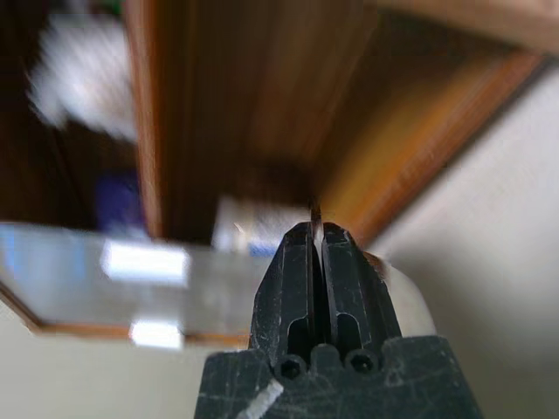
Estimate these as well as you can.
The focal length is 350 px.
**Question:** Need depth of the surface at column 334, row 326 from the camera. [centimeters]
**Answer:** The camera is 7 cm from the surface at column 334, row 326.

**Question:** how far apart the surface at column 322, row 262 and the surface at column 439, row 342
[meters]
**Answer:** That's roughly 0.04 m.

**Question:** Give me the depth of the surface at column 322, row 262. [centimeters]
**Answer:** That's 9 cm.

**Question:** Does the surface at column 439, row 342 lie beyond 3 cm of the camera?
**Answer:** Yes.

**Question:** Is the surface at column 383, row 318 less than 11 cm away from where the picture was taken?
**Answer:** Yes.

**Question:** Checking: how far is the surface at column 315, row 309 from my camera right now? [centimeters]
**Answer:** Around 8 cm.

